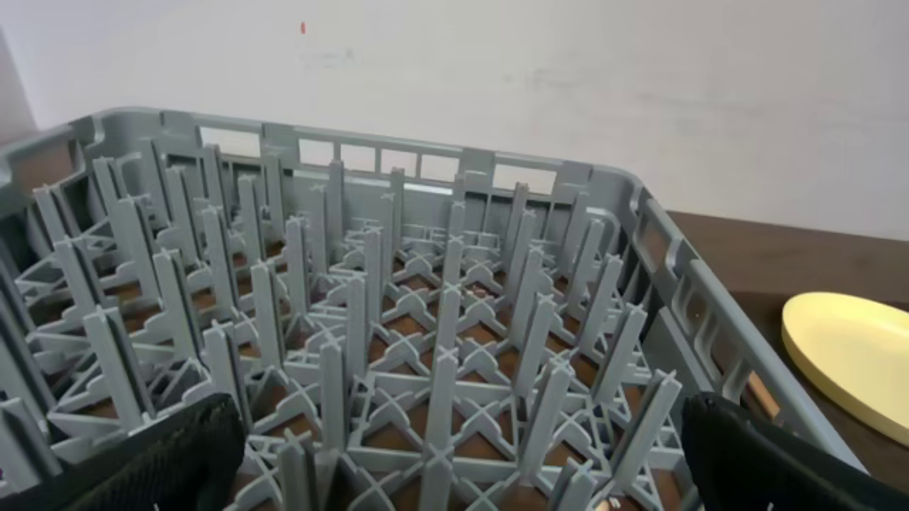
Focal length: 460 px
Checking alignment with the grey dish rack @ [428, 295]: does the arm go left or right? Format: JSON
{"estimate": "left"}
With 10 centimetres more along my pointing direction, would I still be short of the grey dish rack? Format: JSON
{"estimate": true}
